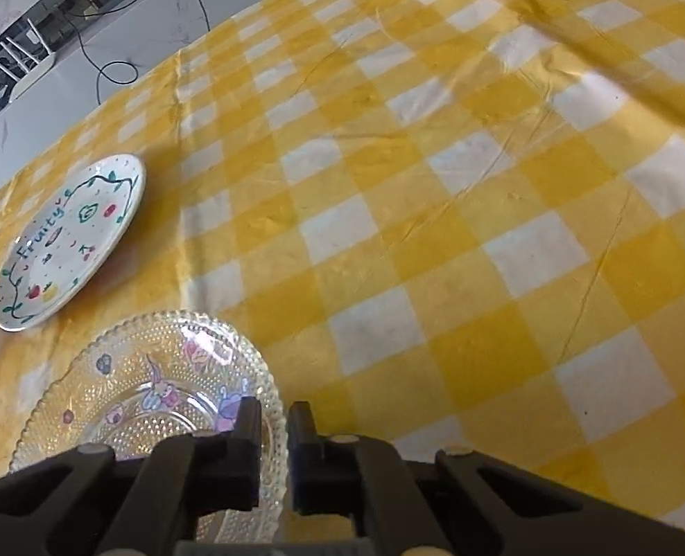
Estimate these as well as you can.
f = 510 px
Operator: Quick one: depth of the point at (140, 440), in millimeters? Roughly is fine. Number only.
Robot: 168
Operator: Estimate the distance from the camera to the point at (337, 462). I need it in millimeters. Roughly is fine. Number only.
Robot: 94
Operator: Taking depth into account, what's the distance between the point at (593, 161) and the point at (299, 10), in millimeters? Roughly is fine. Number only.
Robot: 297
